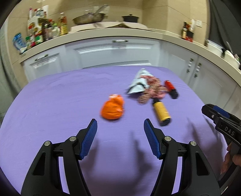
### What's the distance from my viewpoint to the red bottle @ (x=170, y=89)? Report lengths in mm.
237

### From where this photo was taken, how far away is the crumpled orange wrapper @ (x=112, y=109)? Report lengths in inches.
6.6

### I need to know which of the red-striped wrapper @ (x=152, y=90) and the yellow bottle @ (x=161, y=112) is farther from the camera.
red-striped wrapper

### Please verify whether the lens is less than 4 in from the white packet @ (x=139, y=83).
No

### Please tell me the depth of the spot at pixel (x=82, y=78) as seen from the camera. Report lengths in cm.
31.0

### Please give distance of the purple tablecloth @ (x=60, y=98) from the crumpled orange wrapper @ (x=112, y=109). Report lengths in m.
0.174

